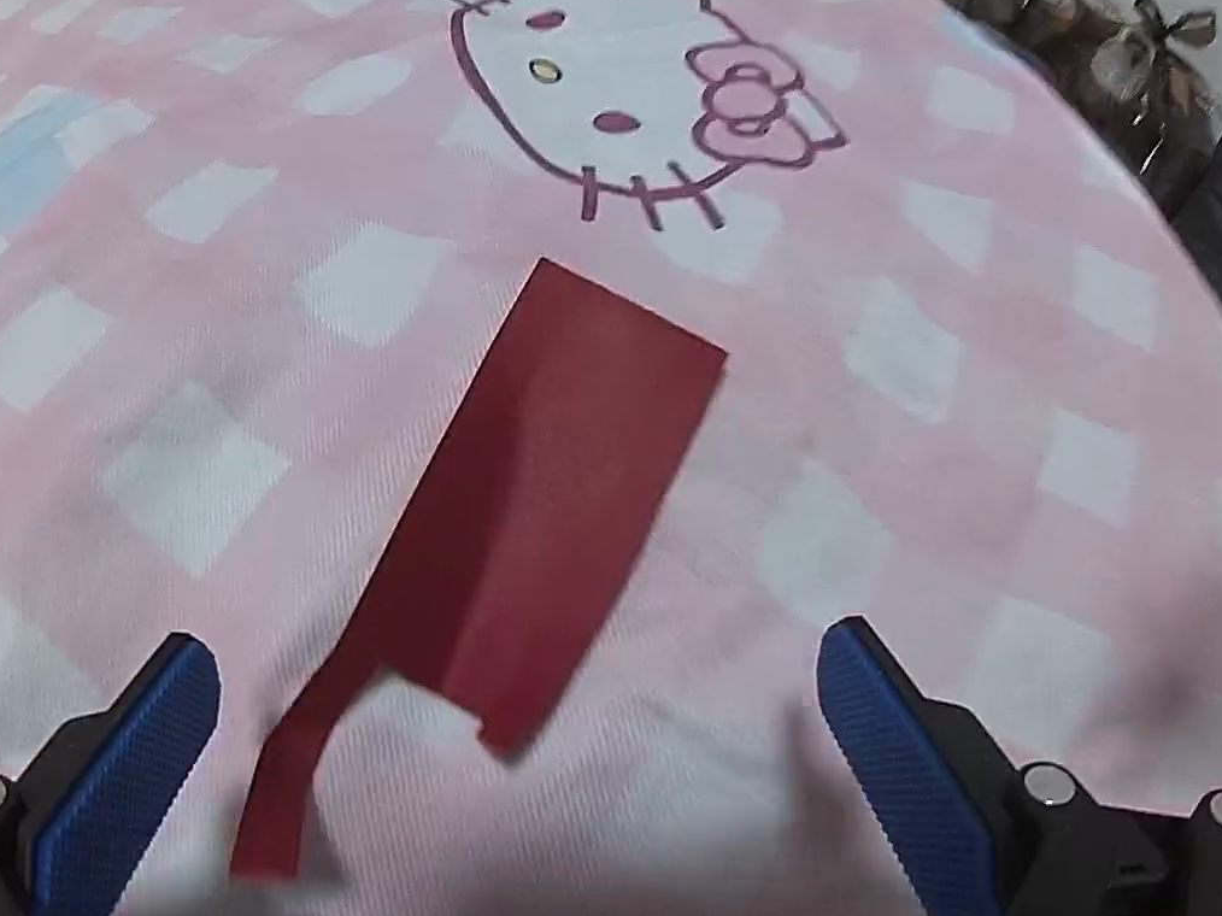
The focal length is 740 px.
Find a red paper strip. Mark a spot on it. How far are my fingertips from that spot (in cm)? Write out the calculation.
Where the fingertips would meet: pixel (521, 627), depth ≈ 13.1 cm
Red paper strip: pixel (516, 542), depth ≈ 15.1 cm
Ahead = object depth - fingertip depth = 15.1 - 13.1 = 2.0 cm
Right of the fingertips ≈ -0.1 cm
Down from the fingertips ≈ -1.3 cm
Total distance = √(ahead² + right² + down²) = √(2.0² + (-0.1)² + (-1.3)²) = 2.4 cm
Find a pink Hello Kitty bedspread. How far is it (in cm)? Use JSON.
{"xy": [74, 315], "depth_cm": 17.9}
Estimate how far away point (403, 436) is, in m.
0.167
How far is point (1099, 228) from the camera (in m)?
0.201
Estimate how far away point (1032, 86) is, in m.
0.236
